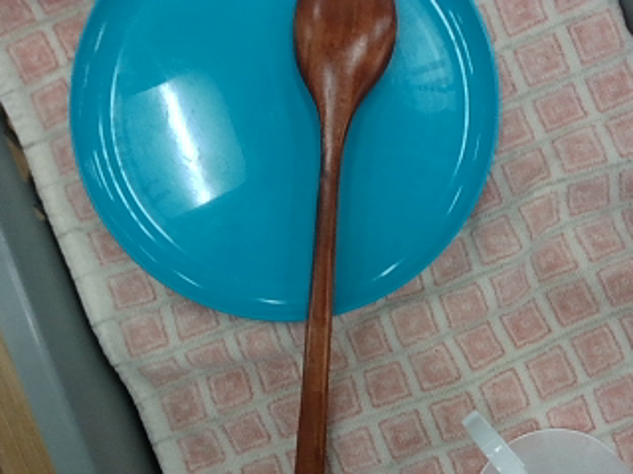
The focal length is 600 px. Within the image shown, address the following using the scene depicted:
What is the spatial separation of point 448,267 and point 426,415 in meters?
0.063

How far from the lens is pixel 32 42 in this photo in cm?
26.1

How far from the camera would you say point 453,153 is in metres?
0.252

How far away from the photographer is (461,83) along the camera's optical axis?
0.250 m

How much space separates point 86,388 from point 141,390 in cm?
2.5

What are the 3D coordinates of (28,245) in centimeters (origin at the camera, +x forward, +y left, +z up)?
(25.2, 12.3, -0.4)

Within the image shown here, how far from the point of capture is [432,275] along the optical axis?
0.866 feet

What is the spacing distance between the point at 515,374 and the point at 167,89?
0.623 feet

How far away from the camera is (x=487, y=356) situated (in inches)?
10.16

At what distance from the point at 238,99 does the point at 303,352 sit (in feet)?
0.362

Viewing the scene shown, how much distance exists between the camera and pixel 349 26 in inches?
9.45

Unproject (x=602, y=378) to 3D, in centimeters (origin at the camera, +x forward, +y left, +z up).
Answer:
(25.7, -11.6, -6.0)

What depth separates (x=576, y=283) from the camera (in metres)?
0.259

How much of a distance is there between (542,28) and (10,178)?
0.762ft

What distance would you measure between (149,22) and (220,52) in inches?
1.26

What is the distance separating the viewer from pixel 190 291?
258mm

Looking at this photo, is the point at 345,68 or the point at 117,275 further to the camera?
the point at 117,275

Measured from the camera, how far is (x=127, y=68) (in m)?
0.256

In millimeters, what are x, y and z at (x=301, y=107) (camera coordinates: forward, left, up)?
(256, 11, 54)
